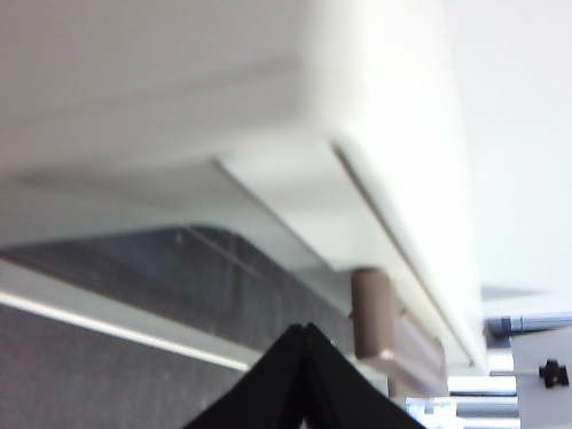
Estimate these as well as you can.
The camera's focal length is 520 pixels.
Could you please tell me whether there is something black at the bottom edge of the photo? Yes, a black shape is visible at the bottom edge.
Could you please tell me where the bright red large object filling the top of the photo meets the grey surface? The large object at the top of the photo is actually white, not bright red.
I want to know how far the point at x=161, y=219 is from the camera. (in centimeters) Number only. 13.3
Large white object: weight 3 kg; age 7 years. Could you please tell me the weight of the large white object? The large white object weighs 3 kg.
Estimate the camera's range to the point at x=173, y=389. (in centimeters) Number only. 37.6
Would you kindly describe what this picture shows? It is a blurry, tilted close-up of a large white object with a brownish-grey piece attached to it, a grey surface below, and a dark shape at the bottom edge.
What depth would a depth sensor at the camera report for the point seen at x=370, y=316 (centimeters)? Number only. 15.2
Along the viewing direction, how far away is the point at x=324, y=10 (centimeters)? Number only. 10.4
